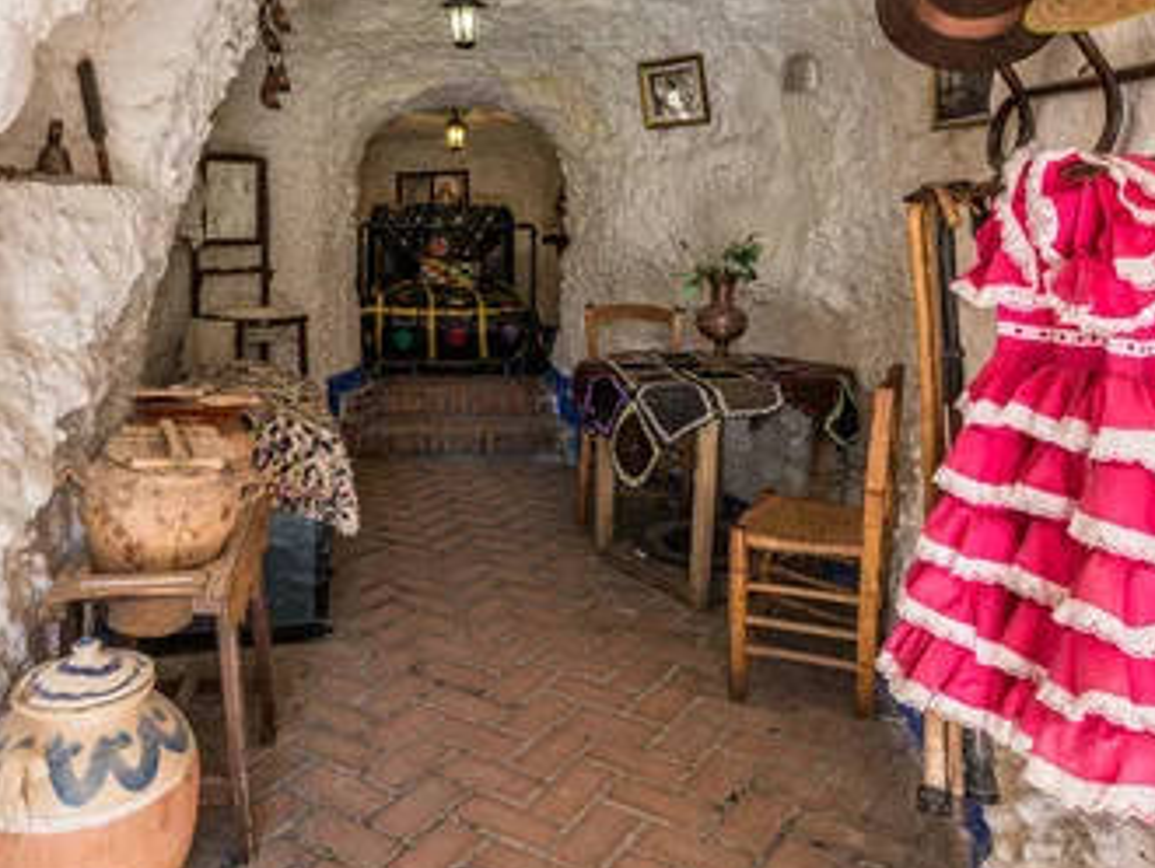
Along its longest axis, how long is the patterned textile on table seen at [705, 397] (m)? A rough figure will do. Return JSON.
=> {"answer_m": 0.8}
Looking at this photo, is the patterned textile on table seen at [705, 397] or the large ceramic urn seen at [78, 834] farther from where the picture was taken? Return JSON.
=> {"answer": "patterned textile on table"}
